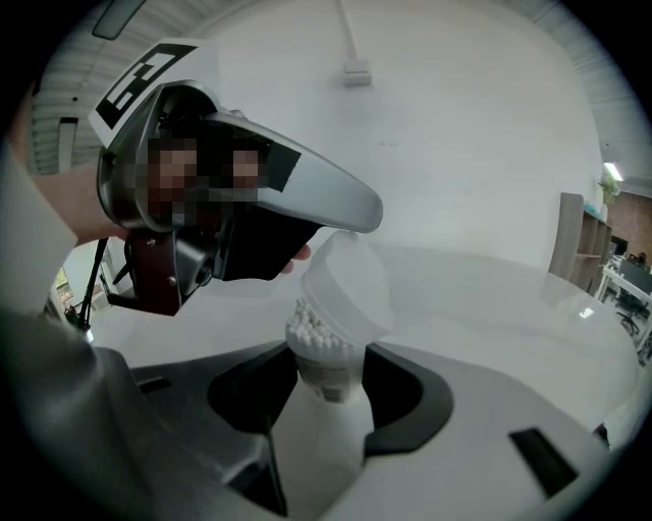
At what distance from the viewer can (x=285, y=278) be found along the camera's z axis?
12.14 inches

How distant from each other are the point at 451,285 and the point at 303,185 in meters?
0.283

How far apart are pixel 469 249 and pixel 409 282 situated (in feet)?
1.269

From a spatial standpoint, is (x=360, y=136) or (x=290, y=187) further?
(x=360, y=136)

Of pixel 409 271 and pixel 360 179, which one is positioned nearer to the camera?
pixel 409 271

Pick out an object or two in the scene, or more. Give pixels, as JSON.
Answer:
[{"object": "clear lid", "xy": [350, 281]}, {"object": "cotton swab container", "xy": [327, 385]}]

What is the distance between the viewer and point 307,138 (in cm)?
40.6

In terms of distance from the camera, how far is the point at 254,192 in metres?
0.070

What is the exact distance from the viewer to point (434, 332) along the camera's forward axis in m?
0.140

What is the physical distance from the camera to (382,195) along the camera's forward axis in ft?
1.404

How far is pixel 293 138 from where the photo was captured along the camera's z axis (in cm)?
41.2

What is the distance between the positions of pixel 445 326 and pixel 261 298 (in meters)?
0.269

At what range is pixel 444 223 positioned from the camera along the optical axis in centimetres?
41.3

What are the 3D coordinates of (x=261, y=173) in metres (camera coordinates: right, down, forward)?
(-0.033, -0.044, 0.067)

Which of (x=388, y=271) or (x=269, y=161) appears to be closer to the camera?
(x=269, y=161)

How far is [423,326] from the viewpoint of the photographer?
5.99 inches

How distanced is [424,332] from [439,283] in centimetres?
13.8

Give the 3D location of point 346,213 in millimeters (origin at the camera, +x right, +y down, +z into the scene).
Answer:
(12, -31, 96)
